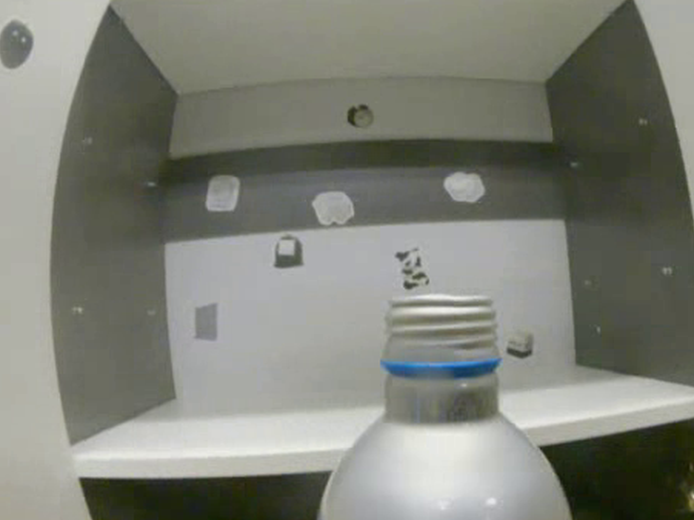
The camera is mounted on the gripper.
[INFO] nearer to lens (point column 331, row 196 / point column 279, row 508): point column 279, row 508
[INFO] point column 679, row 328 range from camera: 34 cm
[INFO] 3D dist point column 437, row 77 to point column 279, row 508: 63 cm
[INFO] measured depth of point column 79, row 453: 28 cm
